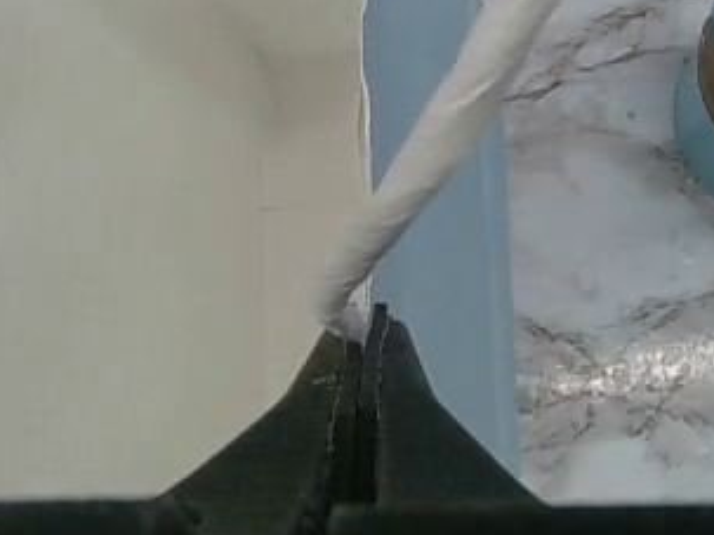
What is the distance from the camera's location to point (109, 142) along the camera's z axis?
290 millimetres

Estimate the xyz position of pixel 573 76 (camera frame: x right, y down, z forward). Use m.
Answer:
(0.106, -0.093, 0.444)

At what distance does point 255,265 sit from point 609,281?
165 mm

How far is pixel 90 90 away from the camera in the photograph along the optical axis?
28.2 centimetres

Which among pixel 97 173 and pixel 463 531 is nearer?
pixel 463 531

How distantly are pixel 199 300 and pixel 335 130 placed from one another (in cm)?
10.0

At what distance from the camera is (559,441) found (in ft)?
1.36

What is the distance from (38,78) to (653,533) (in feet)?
0.84

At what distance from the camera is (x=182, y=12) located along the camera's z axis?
32.0 cm

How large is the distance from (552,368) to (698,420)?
2.66 inches

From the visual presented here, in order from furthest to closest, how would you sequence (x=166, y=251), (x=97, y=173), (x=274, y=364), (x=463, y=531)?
(x=274, y=364)
(x=166, y=251)
(x=97, y=173)
(x=463, y=531)

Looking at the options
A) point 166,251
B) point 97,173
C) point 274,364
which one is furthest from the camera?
point 274,364

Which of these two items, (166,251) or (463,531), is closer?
(463,531)

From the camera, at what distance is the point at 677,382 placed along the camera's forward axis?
0.41m

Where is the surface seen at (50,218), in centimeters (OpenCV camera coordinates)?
(-8.6, -1.4, 26.4)

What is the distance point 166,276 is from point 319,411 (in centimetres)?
22.0

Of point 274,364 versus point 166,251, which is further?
point 274,364

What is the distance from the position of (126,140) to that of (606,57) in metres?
0.25

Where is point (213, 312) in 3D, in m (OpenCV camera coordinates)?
(-0.052, 0.016, 0.342)

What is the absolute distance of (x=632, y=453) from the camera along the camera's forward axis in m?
0.41

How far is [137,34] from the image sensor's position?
11.85 inches

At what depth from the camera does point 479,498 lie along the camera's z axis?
79mm

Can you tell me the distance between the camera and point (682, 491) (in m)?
0.40
